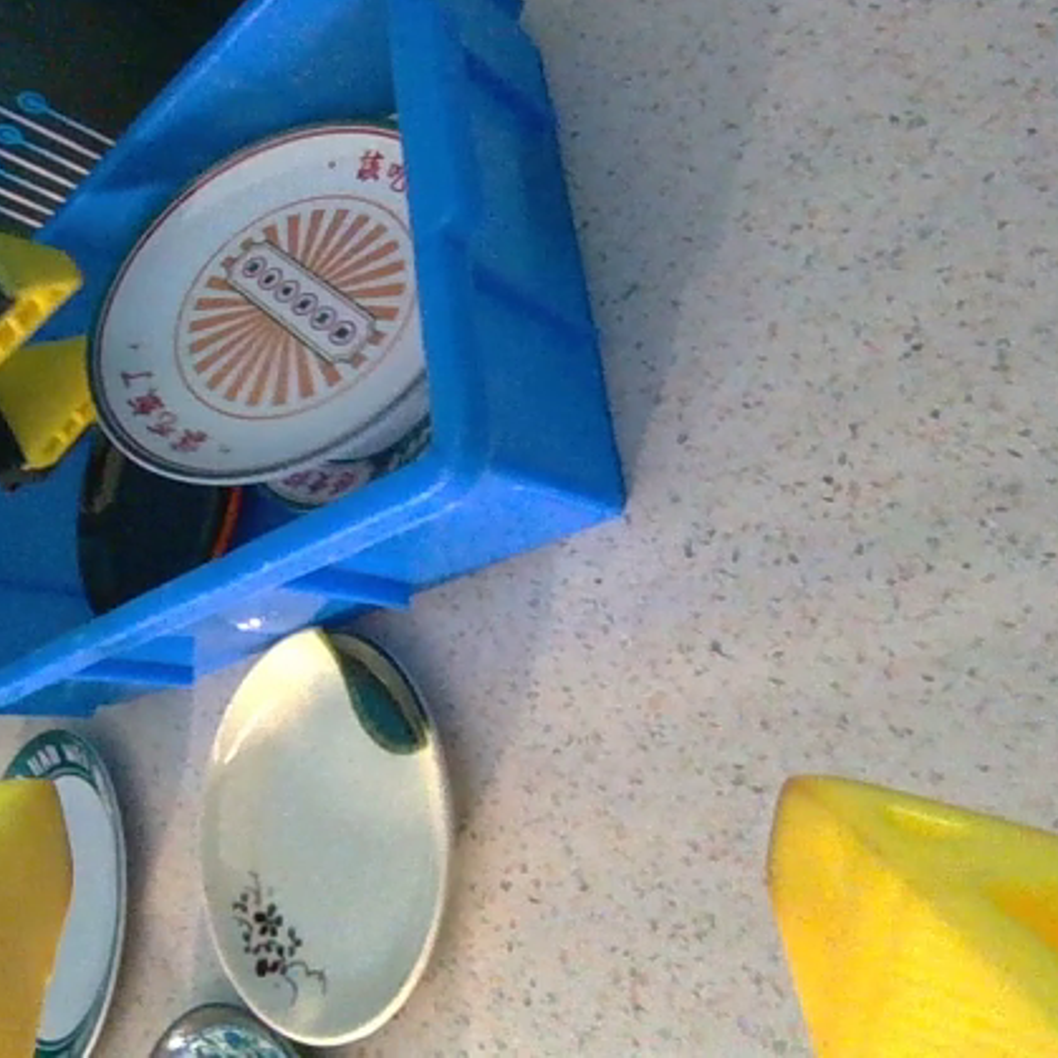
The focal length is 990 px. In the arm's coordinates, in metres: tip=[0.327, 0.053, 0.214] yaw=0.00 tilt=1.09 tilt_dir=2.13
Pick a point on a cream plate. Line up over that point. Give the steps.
Cream plate: at (324, 832)
Going straight down, the gripper lands at: (1052, 841)
Offset right in the image ~ -0.258 m
Offset up in the image ~ 0.010 m
Image right, in the arm's axes = (cos(yaw), sin(yaw)) = (cos(0.00), sin(0.00)) = (1.000, 0.000)
Image up, in the arm's axes = (-sin(yaw), cos(yaw)) = (0.000, 1.000)
Move = offset right * image right + offset up * image up = -0.258 * (1.000, 0.000) + 0.010 * (0.000, 1.000) = (-0.258, 0.010) m
Goal = tip + move = (0.327, 0.053) + (-0.258, 0.010) = (0.069, 0.063) m
Length of the move = sqrt((-0.258)**2 + 0.010**2) = 0.258 m
Already lined up (within 0.02 m)? 0.258 >= 0.02, so no
